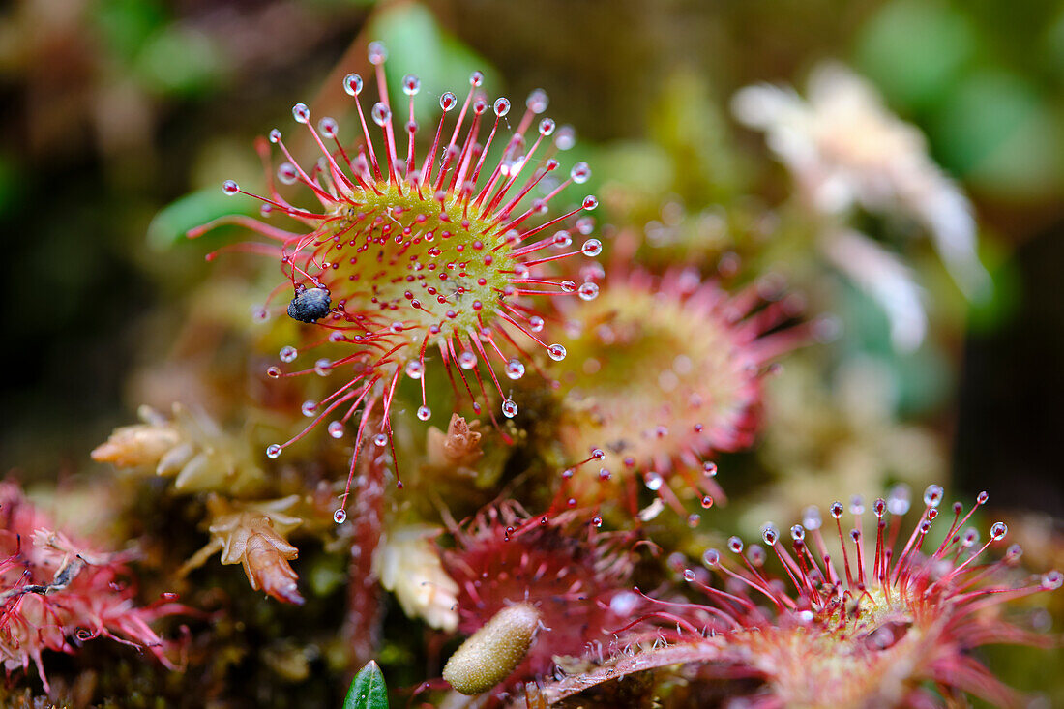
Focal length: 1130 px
The estimated depth of the pale seed pod from the camera is 3.3 centimeters.
The estimated depth of the blurred white plant near (871, 180) from the camera is 5.3 centimeters.
